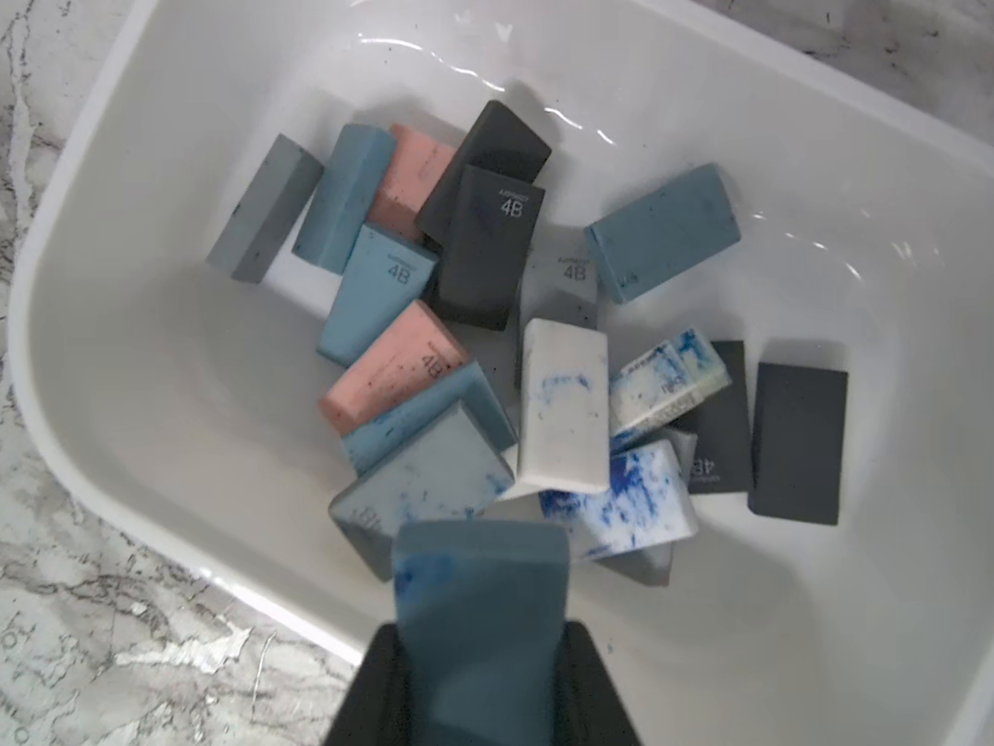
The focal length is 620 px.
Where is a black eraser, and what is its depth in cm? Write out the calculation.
Pixel: (798, 435)
Edges: (751, 440), (842, 446)
Size in pixels = √((842 - 751)² + (446 - 440)²) = 91 px
Actual size ≈ 2.8 cm
Distance from the camera = focal length · actual size / size in pixels = 620 · 2.8 / 91 = 19.1 cm
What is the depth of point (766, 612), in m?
0.20
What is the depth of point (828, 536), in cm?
20.4
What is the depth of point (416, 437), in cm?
17.1
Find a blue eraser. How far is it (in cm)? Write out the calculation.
Pixel: (674, 227)
Edges: (599, 268), (727, 198)
Size in pixels = √((727 - 599)² + (268 - 198)²) = 146 px
Actual size ≈ 4.5 cm
Distance from the camera = focal length · actual size / size in pixels = 620 · 4.5 / 146 = 19.1 cm
